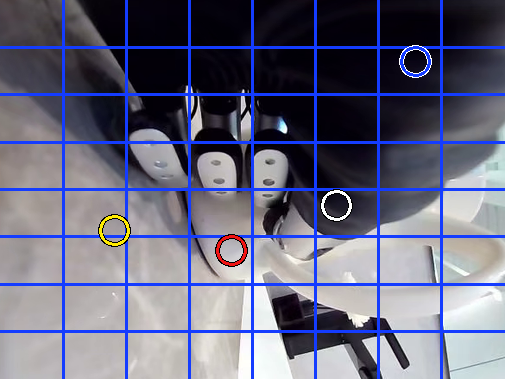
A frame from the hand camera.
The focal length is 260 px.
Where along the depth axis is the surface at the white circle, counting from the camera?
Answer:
Approx. 3 inches.
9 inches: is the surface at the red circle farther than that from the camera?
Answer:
No.
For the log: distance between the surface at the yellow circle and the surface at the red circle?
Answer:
Approx. 3 inches.
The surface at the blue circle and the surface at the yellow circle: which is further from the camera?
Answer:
The surface at the yellow circle.
